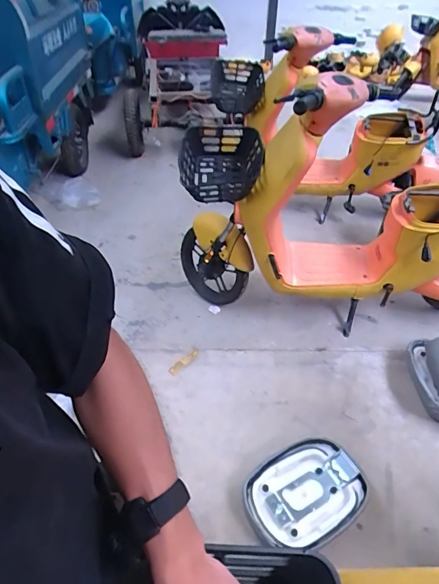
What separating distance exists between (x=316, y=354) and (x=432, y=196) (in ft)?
3.140

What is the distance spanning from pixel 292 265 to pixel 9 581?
192.3cm

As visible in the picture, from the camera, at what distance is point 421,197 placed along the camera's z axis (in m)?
1.769

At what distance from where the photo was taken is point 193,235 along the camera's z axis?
2016 mm

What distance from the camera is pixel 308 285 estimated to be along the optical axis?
211.1 centimetres

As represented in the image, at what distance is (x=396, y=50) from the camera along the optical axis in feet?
6.966

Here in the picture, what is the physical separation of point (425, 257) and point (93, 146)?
1.900 m

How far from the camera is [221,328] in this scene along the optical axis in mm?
2230

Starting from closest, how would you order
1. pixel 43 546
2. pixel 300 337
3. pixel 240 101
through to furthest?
pixel 43 546 < pixel 240 101 < pixel 300 337

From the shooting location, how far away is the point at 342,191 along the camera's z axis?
8.674ft

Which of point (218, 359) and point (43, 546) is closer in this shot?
point (43, 546)

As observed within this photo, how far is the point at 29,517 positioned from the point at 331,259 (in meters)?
1.942

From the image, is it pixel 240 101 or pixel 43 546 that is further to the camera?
pixel 240 101

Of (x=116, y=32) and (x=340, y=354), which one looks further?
(x=340, y=354)

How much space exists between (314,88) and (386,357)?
155.1cm

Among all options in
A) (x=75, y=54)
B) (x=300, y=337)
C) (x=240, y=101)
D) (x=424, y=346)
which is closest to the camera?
(x=75, y=54)

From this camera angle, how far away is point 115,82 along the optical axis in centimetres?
207.8

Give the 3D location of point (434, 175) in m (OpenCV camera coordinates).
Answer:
(1.176, -0.641, 2.281)

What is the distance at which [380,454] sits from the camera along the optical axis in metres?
1.775

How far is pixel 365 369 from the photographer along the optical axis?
7.106 feet

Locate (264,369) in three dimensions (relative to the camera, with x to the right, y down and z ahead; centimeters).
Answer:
(23.1, 39.7, 212.6)

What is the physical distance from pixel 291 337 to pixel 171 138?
4.358ft

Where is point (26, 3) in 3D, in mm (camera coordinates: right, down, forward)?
(-544, -814, 1173)
